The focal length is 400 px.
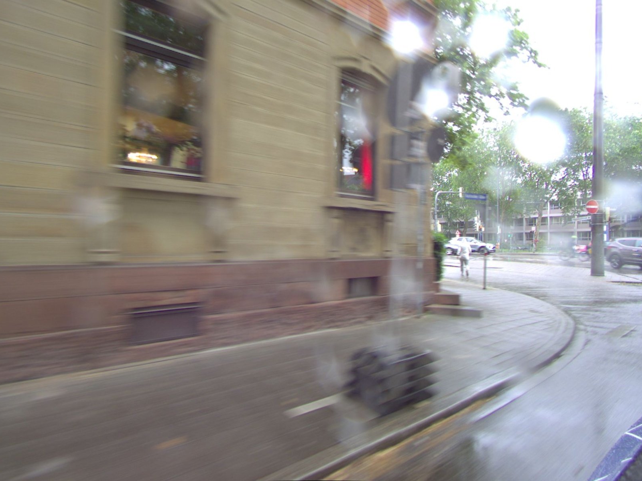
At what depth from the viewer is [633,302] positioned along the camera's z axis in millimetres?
9833

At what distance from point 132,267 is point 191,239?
70 centimetres

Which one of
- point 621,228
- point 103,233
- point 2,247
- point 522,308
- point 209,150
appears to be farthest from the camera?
point 621,228

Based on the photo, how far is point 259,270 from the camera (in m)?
5.03

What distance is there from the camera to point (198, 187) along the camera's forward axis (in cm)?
446

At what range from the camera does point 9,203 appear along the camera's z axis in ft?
11.4

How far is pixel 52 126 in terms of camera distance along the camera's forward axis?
407 inches

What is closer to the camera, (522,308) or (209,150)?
(209,150)

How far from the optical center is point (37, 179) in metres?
3.61

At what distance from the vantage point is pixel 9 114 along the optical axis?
3484 mm

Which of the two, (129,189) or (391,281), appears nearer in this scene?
(129,189)

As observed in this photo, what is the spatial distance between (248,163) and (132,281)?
1925mm

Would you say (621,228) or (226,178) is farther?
(621,228)

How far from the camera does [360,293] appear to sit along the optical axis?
6497 mm

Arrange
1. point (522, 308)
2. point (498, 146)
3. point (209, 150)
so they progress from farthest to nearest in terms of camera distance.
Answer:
point (498, 146)
point (522, 308)
point (209, 150)

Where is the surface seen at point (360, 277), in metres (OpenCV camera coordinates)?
(0.62, 0.56, 6.30)

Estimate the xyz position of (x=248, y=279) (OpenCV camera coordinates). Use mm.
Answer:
(-899, 464, 4933)

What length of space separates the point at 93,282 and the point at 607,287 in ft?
48.3

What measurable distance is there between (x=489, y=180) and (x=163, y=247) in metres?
69.1

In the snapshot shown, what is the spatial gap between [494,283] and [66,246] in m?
14.8

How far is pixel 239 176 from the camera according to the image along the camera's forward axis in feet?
16.1

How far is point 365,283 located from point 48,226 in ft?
14.4

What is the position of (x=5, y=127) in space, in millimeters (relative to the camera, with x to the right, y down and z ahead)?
(-2768, -957, 3463)
